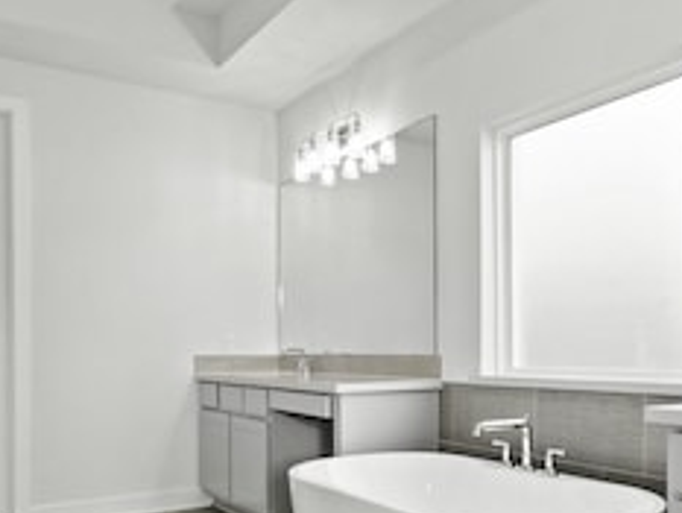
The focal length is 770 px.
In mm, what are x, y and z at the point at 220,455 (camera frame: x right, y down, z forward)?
(-624, 1113, 4344)

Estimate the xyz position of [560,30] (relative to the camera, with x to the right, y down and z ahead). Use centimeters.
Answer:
(84, -83, 290)

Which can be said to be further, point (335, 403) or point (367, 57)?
point (367, 57)

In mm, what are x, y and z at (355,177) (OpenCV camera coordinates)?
(117, -395, 4206)

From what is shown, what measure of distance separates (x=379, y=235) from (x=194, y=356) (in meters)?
1.52

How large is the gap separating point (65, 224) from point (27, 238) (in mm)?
213

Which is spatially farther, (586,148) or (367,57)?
(367,57)

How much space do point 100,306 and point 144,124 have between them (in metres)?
1.07

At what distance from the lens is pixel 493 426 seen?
2624 mm

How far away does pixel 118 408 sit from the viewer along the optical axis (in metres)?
4.60

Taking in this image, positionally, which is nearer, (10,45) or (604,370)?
(604,370)

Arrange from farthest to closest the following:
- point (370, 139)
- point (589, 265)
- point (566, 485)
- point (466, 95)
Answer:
point (370, 139), point (466, 95), point (589, 265), point (566, 485)

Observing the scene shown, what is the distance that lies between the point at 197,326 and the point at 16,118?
141 centimetres

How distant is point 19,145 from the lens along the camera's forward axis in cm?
451

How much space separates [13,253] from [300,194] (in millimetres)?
1540

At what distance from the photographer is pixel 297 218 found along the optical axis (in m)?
4.90

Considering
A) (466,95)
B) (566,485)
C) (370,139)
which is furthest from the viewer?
(370,139)

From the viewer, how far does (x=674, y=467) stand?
1681 millimetres

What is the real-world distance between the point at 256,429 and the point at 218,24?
84.6 inches

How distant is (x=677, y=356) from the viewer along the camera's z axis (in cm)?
242

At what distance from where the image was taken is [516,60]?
10.2ft

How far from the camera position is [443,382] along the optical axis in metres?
3.42

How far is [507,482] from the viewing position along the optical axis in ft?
8.48
